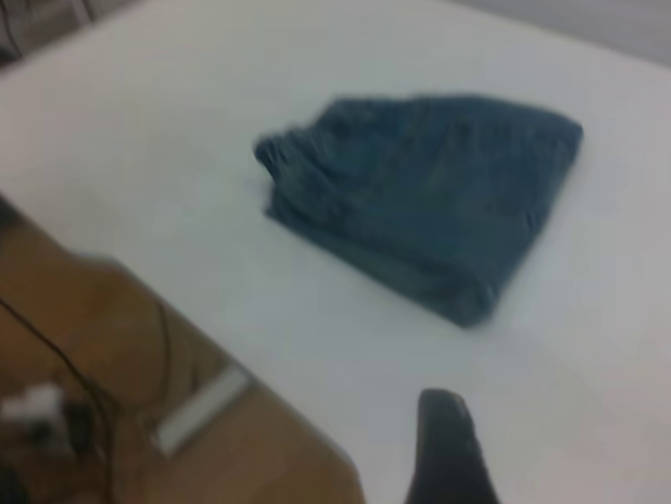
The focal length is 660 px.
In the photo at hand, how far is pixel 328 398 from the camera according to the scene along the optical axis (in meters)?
0.491

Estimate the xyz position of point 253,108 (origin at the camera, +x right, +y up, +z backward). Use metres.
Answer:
(-0.093, 0.164, -0.753)

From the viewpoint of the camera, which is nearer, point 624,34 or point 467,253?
point 467,253

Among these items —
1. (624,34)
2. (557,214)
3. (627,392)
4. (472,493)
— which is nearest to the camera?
(472,493)

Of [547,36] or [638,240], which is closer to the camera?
[638,240]

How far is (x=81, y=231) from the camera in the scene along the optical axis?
25.58 inches

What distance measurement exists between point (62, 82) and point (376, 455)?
2.105 feet

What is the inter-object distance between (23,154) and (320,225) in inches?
14.85

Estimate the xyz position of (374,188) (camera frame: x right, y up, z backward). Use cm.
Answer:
(3.6, 5.9, -61.5)

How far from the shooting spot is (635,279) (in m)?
0.527

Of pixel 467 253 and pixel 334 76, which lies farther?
pixel 334 76

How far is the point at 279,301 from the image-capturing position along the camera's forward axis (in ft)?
1.830

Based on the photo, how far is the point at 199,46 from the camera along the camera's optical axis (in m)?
0.859

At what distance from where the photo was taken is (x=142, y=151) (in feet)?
2.372

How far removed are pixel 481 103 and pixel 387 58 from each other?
0.532 ft

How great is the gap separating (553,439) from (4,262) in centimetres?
51.3

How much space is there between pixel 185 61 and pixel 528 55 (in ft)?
1.362

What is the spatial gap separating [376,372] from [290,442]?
0.270 feet

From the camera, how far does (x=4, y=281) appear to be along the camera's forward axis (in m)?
0.620

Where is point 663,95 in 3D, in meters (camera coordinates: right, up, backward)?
(0.329, 0.158, -0.675)

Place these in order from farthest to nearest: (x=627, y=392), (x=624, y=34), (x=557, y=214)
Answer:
(x=624, y=34) → (x=557, y=214) → (x=627, y=392)

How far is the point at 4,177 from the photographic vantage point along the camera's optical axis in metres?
0.722

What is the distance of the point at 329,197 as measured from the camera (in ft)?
1.986
